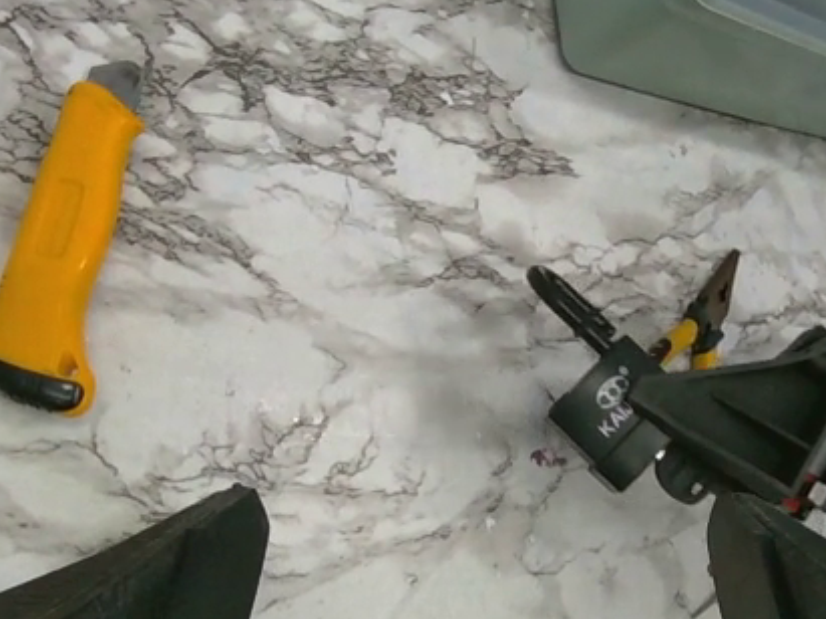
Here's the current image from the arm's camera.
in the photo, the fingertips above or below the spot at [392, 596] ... above
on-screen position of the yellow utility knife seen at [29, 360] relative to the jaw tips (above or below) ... above
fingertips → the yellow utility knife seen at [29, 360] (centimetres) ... 21
